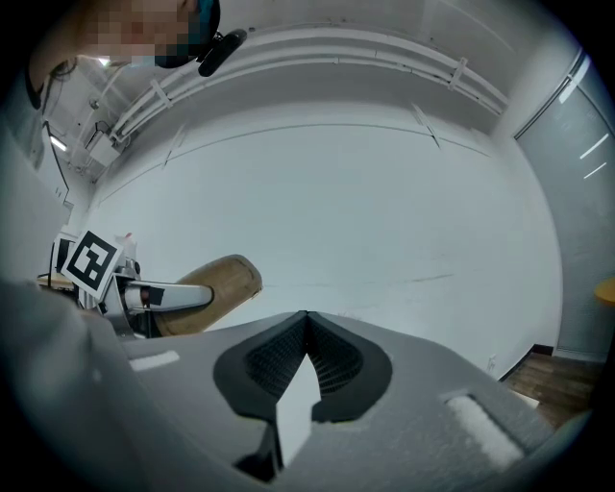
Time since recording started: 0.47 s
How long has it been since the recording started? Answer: 0.47 s
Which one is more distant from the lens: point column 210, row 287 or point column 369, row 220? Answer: Point column 369, row 220.
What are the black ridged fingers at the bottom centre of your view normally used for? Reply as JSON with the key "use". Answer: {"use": "gripping and holding objects"}
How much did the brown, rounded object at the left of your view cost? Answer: Can't tell from the photo.
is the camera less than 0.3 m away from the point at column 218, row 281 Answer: Yep.
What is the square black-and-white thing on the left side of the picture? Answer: A printed fiducial marker.
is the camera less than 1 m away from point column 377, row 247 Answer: Yep.
